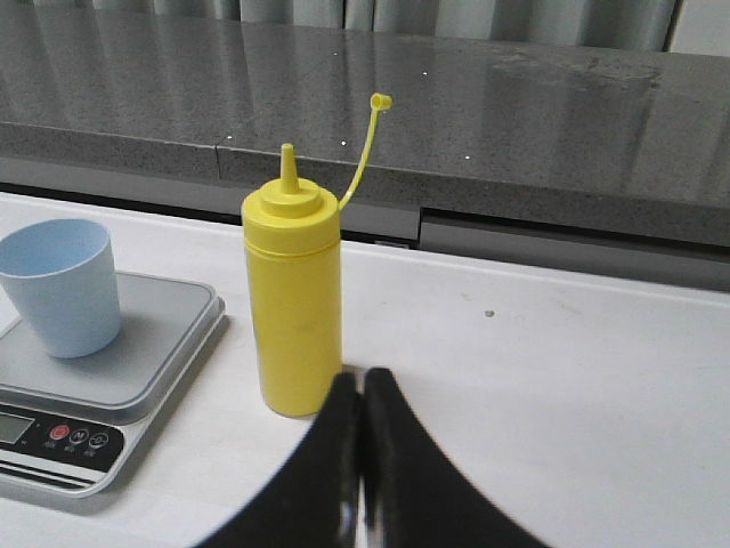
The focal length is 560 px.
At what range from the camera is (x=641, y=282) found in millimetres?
572

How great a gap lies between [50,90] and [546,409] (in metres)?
0.727

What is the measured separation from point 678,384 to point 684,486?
102 millimetres

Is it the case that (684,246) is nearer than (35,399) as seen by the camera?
No

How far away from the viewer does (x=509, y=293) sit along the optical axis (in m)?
0.552

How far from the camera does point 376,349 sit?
1.580 ft

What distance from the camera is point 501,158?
1.944 ft

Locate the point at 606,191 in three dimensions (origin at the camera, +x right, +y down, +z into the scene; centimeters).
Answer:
(23.0, -6.5, 53.2)

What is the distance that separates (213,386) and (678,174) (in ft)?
1.590

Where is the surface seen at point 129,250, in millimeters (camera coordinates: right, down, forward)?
(-249, -11, 606)

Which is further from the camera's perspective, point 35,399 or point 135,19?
point 135,19

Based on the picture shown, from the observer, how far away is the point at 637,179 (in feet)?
1.812

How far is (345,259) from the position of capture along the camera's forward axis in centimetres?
59.8

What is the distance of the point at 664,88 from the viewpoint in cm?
81.2

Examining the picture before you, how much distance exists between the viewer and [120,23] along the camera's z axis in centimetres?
110.5

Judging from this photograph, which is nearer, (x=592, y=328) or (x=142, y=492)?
(x=142, y=492)

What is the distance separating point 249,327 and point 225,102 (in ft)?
1.169

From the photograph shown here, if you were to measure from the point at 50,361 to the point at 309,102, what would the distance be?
0.456m

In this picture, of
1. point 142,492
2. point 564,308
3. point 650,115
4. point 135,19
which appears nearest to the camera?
point 142,492

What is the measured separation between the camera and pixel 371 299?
1.778 feet

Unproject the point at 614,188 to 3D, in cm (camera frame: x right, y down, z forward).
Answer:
(23.9, -6.8, 53.4)

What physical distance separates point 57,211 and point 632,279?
2.137ft

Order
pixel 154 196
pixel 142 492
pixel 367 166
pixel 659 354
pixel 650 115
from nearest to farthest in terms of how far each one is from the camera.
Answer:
pixel 142 492, pixel 659 354, pixel 367 166, pixel 154 196, pixel 650 115
